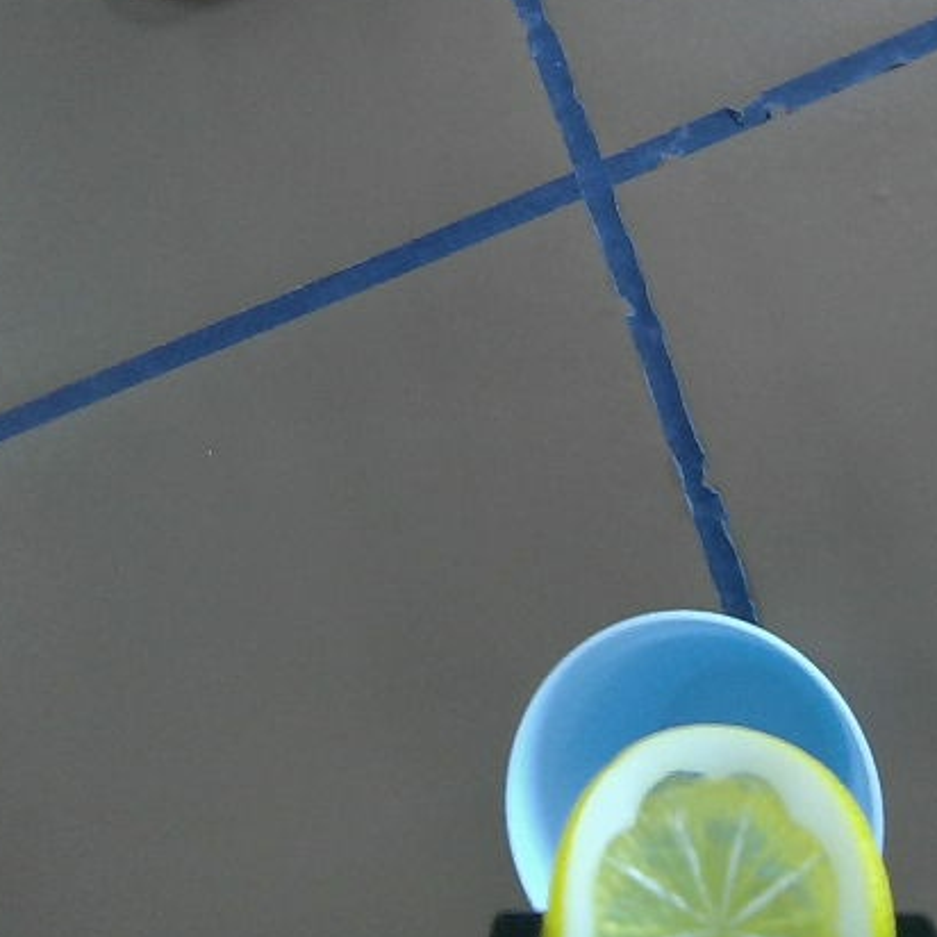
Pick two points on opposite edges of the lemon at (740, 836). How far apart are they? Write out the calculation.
True size ~ 4.1 cm
Edges: (565, 836), (872, 836)
Size in the image = 872 - 565 = 307 px
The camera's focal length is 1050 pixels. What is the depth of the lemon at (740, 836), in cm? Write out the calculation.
Distance from the camera = focal length * true size / size in the image = 1050 * 4.1 / 307 = 14.0 cm
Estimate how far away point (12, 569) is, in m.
0.359
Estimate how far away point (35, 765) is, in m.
0.344
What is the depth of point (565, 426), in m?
0.322
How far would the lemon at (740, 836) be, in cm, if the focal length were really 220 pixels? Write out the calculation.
Distance from the camera = focal length * true size / size in the image = 220 * 4.1 / 307 = 2.9 cm
